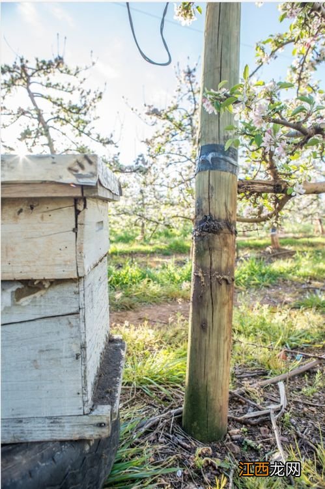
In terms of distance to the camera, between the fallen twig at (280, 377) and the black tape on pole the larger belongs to the fallen twig.
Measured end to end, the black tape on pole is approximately 7.5 cm.
